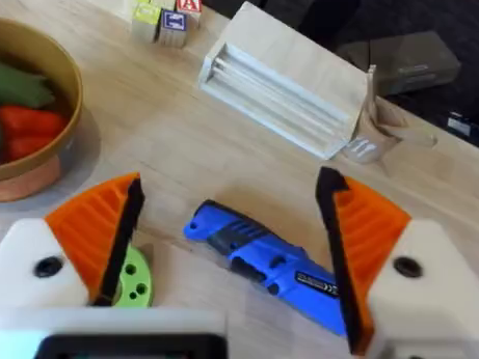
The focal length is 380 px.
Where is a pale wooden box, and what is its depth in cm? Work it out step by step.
Pixel: (289, 84)
Edge pixels: (217, 40), (356, 124)
Size in the image = sqrt((356 - 217)^2 + (124 - 40)^2) = 162 px
Physical size: about 18.3 cm
Depth = focal length * physical size / size in the image = 380 * 18.3 / 162 = 42.9 cm
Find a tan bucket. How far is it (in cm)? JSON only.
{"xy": [6, 177], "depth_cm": 27.4}
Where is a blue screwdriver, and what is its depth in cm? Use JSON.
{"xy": [267, 260], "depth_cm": 34.2}
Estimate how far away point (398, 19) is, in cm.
200.8
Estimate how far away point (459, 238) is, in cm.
46.3
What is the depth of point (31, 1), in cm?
45.0
